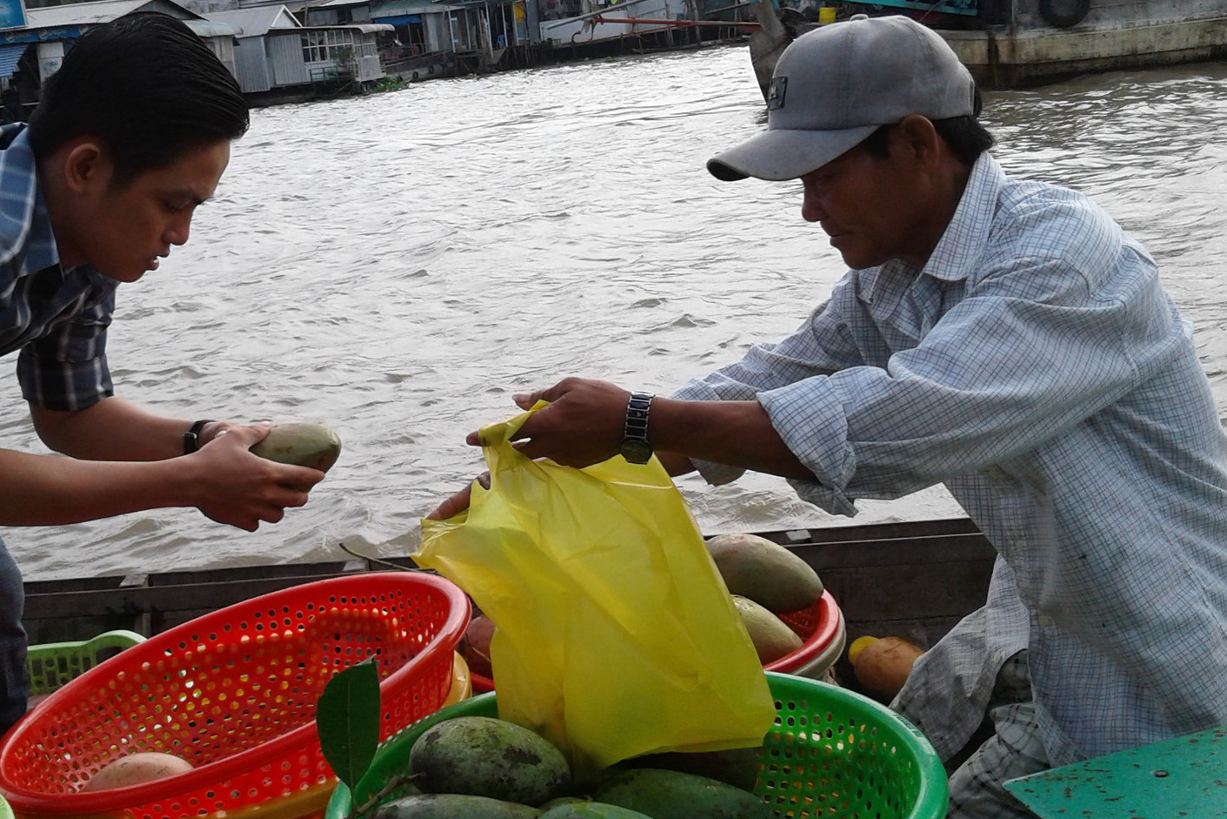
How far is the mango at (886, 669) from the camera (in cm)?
286.3
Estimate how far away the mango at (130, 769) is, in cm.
192.2
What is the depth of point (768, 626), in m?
2.420
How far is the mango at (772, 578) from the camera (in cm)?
269.5
